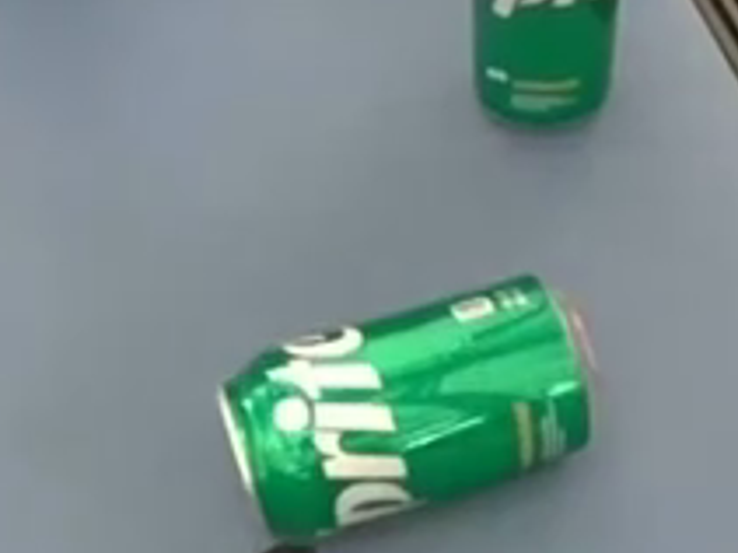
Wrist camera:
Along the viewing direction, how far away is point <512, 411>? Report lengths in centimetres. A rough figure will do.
37 centimetres
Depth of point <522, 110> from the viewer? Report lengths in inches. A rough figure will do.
22 inches
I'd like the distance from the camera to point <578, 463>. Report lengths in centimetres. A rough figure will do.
42 centimetres
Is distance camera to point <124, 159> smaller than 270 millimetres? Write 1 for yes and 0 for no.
0
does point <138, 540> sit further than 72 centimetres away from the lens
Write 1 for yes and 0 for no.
0
